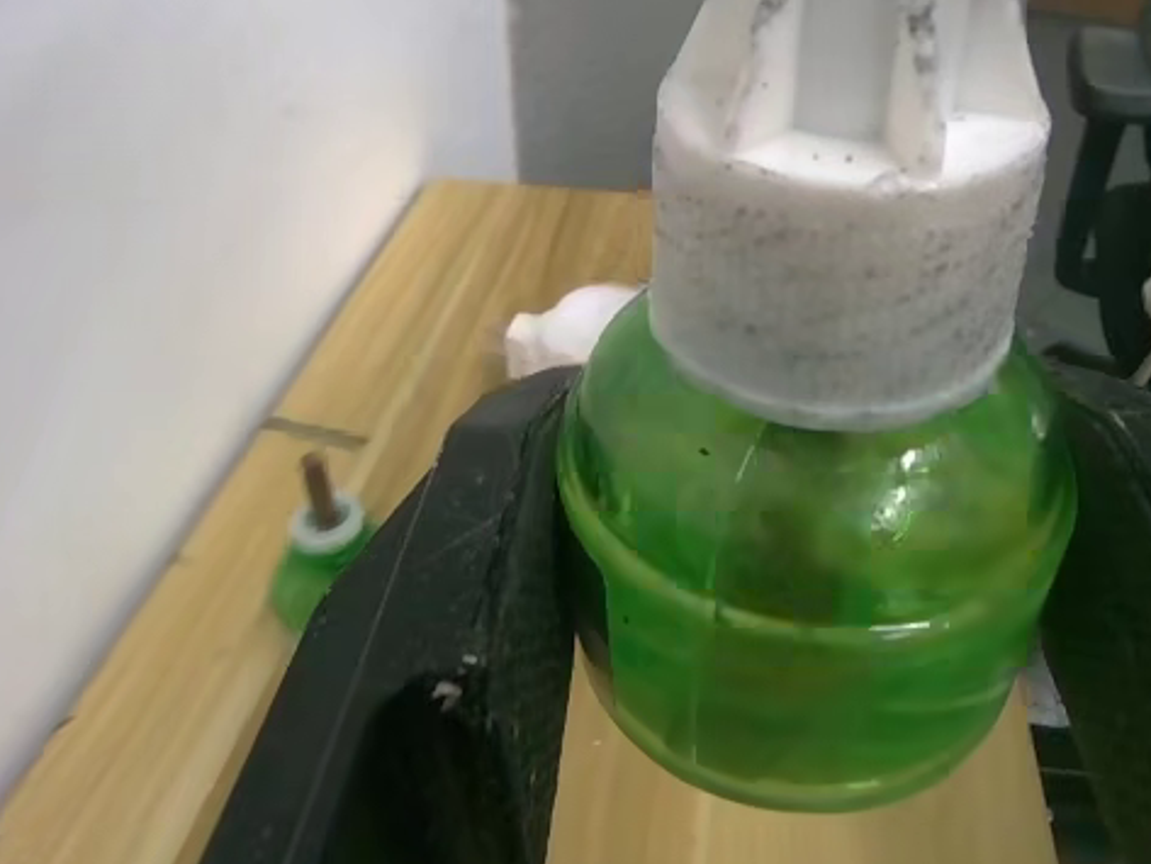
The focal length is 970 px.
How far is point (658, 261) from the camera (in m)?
0.07
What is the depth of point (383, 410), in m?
0.41
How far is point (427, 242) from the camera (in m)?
0.52
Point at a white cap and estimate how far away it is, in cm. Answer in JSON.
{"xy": [852, 122], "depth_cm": 5.8}
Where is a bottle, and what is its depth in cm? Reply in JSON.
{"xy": [816, 468], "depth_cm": 6.4}
